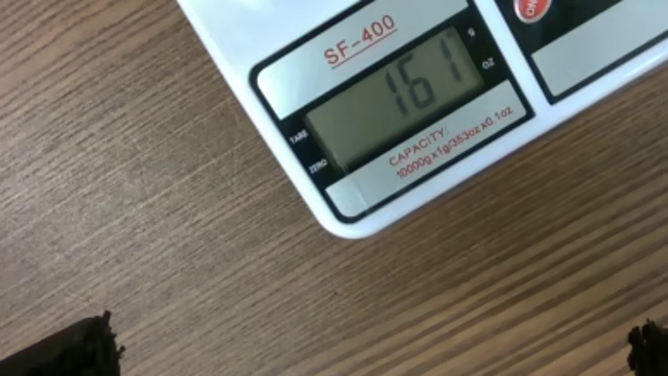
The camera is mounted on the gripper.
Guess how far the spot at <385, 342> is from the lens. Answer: ~194 millimetres.
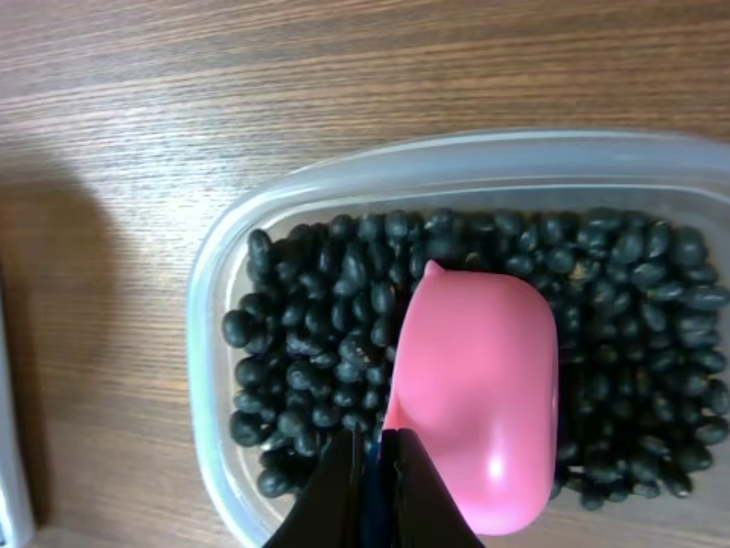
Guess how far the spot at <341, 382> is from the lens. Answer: ~141 millimetres.
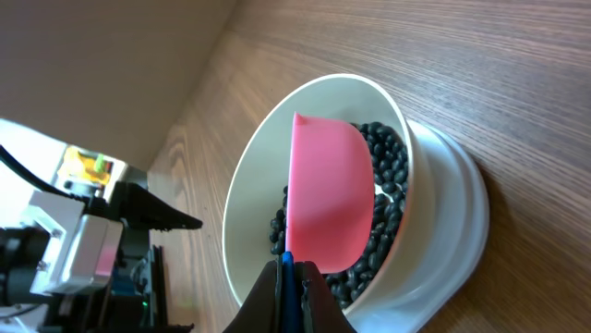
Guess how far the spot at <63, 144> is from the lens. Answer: ~2073 millimetres.
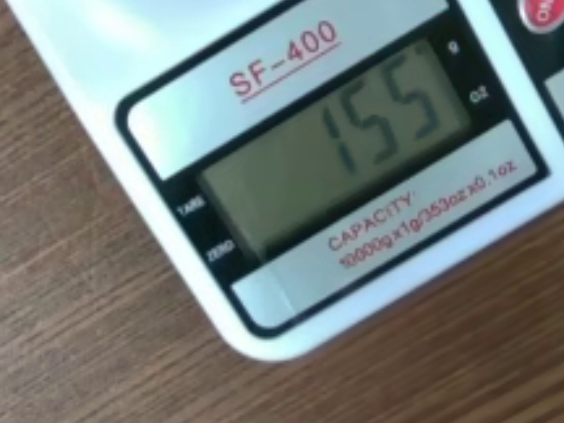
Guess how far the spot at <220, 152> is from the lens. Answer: ~165 millimetres.
